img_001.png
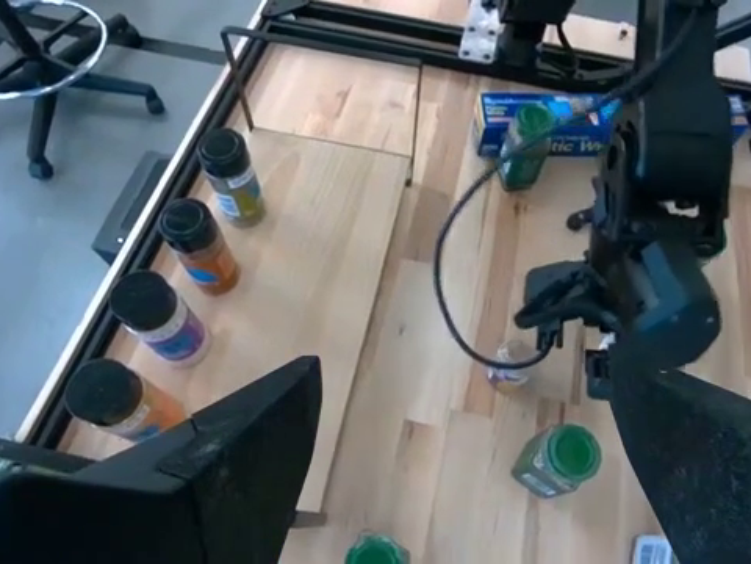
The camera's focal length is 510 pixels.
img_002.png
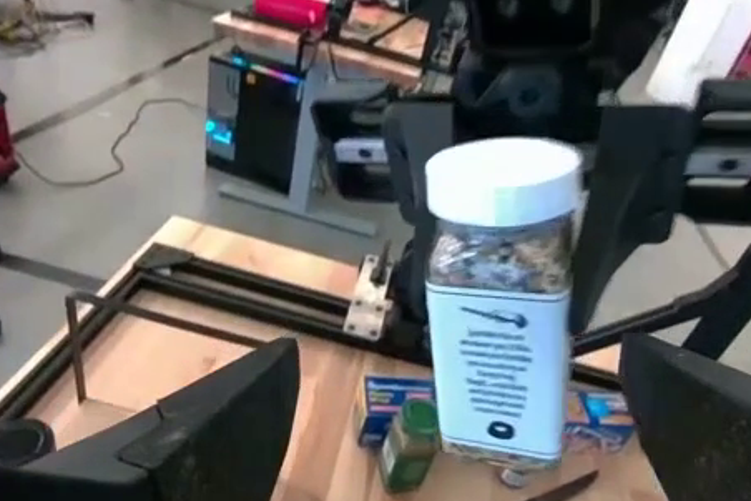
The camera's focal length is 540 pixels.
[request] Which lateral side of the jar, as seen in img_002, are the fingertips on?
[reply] left
